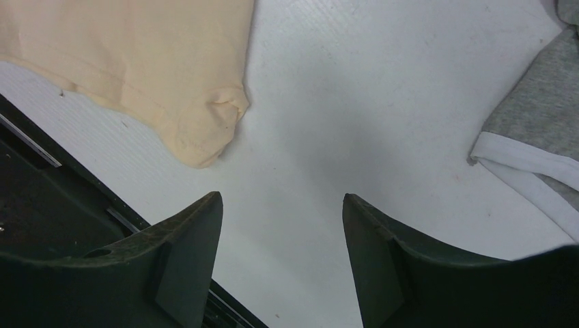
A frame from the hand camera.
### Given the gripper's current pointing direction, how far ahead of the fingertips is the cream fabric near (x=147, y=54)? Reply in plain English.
Depth-wise, along the approach, the cream fabric near (x=147, y=54) lies in front of the fingers by 11.0 cm.

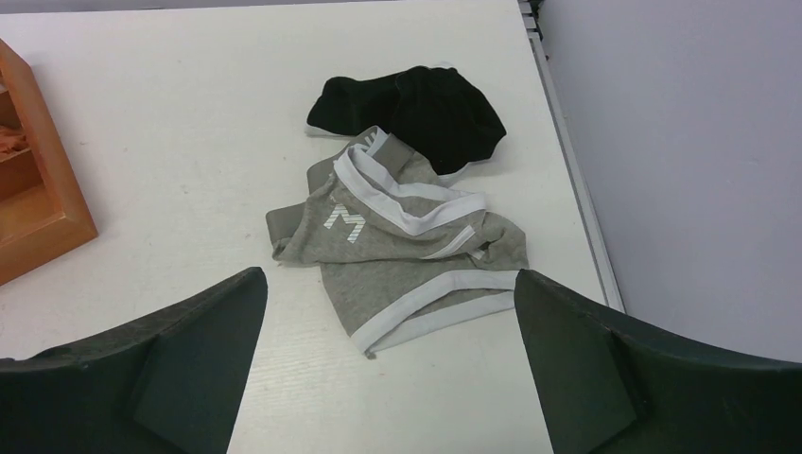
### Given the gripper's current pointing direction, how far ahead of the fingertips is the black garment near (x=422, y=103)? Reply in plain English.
Depth-wise, along the approach, the black garment near (x=422, y=103) lies in front of the fingers by 26.0 cm.

